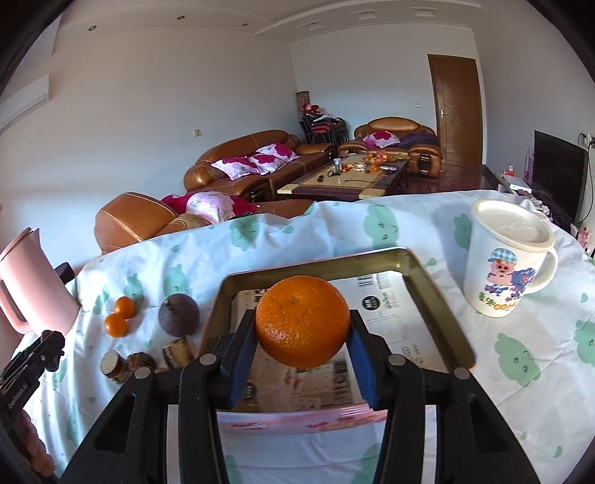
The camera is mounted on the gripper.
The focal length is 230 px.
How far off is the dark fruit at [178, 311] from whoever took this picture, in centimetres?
20.9cm.

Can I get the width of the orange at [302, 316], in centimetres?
4.3cm.

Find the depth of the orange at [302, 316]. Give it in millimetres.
94mm.

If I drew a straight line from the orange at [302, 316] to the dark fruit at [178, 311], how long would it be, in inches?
6.9in.

